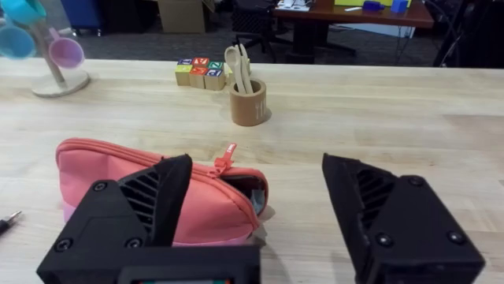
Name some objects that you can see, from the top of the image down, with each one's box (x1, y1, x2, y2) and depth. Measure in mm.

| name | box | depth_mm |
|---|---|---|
| brown wooden desk | [273, 0, 434, 64] | 1381 |
| blue cup | [0, 18, 35, 60] | 500 |
| mug stand | [30, 22, 90, 98] | 559 |
| pink cup | [49, 28, 85, 69] | 543 |
| wooden spoon | [224, 47, 246, 94] | 455 |
| wooden alphabet block | [191, 58, 209, 68] | 580 |
| wooden alphabet block | [224, 58, 251, 85] | 550 |
| wooden alphabet block | [208, 62, 224, 69] | 571 |
| wooden alphabet block | [175, 65, 192, 86] | 550 |
| wooden alphabet block | [189, 67, 208, 89] | 544 |
| wooden alphabet block | [205, 69, 226, 91] | 539 |
| brown wooden cup | [230, 79, 268, 126] | 445 |
| pink pencil case | [56, 138, 268, 245] | 254 |

